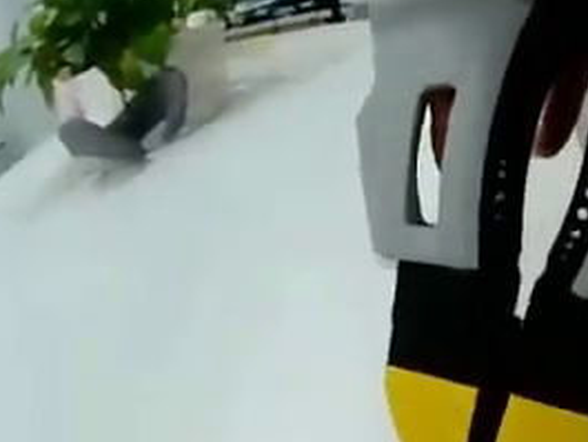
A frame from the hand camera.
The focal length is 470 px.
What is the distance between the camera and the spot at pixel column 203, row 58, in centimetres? 58.3 centimetres.
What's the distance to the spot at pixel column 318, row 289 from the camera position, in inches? 9.2 inches.
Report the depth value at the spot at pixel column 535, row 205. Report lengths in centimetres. 25.2 centimetres.
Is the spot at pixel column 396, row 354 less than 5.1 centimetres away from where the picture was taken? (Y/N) N.
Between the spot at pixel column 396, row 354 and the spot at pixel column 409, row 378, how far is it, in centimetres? 0.6 centimetres.
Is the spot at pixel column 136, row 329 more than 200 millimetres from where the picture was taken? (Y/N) Y.
